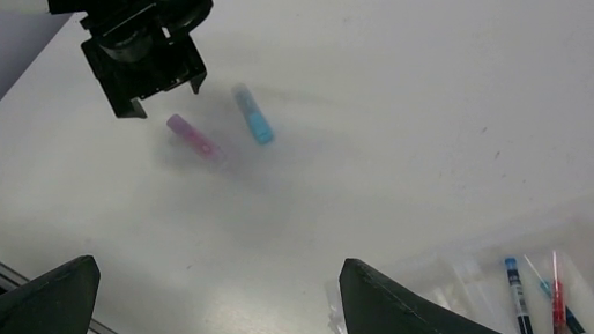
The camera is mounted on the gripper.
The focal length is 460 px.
> How far must you still advance to be level with the red pen at (559, 305)? Answer in inches.
4.4
> left shift needed to align gripper with the red pen at (559, 305)?
No
